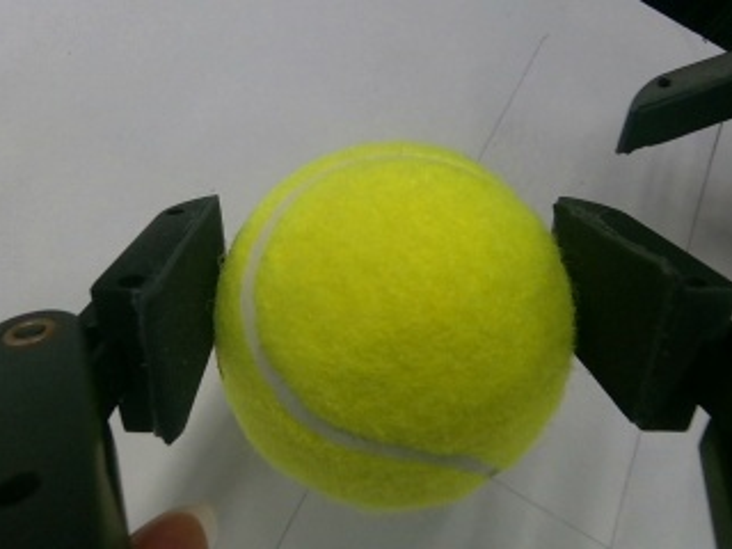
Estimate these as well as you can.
The range from the camera to the yellow tennis ball near (394, 325) is 6.0 cm.
The distance from the camera to pixel (49, 245) comes out to 14.2 cm.
The z-distance from the camera to pixel (273, 81) is 18.4 cm.
The scene depth at pixel (685, 323) is 7.6 cm.
The 3D distance between pixel (195, 447) and the yellow tennis ball near (394, 325) comes to 9.9 cm.
